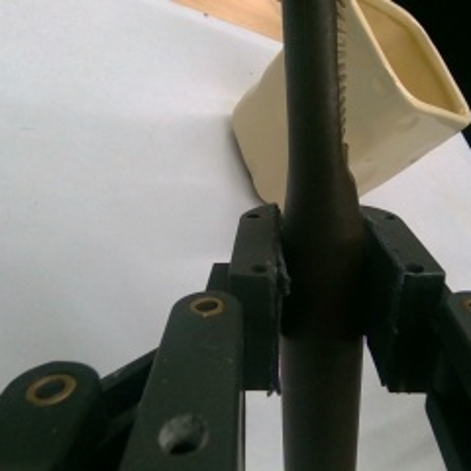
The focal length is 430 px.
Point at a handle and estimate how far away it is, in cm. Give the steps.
Location: (324, 256)
Endpoints: (283, 235), (364, 235)
Span in pixels = 364 - 283 = 81 px
True span: about 1.6 cm
Depth = focal length * true span / span in pixels = 430 * 1.6 / 81 = 8.5 cm
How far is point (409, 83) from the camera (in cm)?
26.0
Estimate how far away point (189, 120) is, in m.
0.26
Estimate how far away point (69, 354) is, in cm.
16.0
